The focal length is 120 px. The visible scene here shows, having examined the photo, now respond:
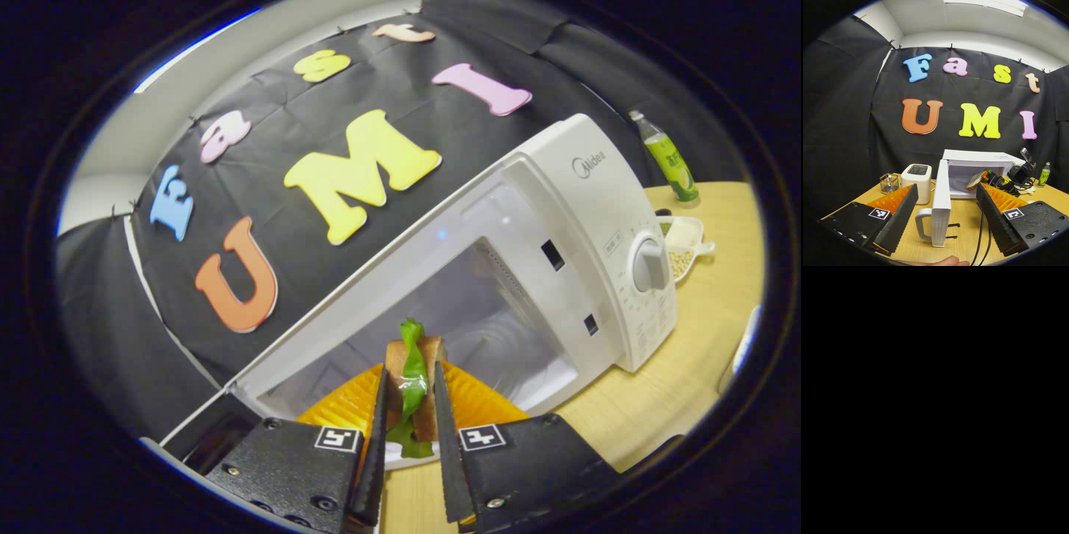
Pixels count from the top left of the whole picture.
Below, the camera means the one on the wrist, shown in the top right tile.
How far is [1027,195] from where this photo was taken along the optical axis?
16.10 inches

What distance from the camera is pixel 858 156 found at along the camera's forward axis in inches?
27.03

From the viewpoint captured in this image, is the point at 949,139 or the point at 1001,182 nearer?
the point at 1001,182

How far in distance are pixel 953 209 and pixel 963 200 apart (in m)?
0.094

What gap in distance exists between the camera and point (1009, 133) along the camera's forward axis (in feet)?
2.597

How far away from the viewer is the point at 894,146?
0.821m

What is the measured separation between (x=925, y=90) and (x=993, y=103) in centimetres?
54.6

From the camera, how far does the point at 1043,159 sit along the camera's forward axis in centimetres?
72.0

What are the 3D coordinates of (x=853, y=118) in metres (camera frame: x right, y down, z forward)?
(-0.559, -0.111, 0.642)

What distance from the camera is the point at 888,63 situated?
2.700 feet

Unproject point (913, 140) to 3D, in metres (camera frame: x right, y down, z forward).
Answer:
(-0.165, 0.060, 0.828)

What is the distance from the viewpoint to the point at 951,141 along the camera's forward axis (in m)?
0.835

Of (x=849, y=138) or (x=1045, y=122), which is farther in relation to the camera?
(x=1045, y=122)

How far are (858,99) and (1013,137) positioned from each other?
1.192 meters

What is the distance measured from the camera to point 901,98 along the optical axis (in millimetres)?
842

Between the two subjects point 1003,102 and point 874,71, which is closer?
point 874,71

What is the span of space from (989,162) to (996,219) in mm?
411
